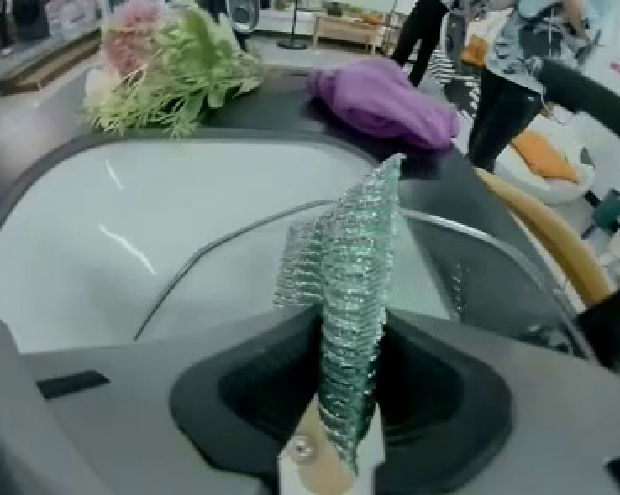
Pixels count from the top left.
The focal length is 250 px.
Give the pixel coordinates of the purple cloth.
(387, 103)
